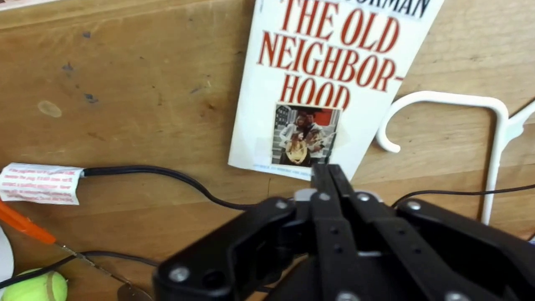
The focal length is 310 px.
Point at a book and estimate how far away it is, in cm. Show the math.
Pixel: (333, 48)
Endpoints: (244, 67), (395, 93)
Apparent size = √((395 − 244)² + (93 − 67)²) = 153 px
Real size ≈ 10.5 cm
Depth = focal length × real size / apparent size = 310 × 10.5 / 153 = 21.3 cm
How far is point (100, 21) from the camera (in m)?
0.20
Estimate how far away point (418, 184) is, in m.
0.29
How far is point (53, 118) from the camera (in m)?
0.25
